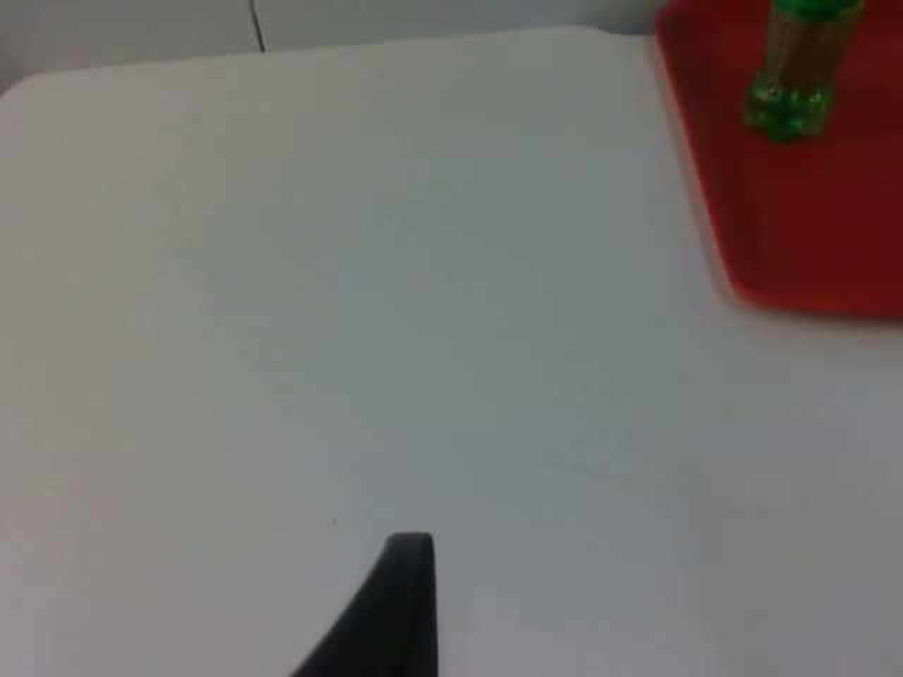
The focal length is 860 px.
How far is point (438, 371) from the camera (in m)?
0.50
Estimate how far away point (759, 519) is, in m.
0.43
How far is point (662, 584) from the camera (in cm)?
41.4
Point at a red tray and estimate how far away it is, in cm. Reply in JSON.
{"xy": [807, 217], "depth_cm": 57.3}
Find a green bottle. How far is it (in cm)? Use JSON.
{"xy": [788, 105], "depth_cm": 60.7}
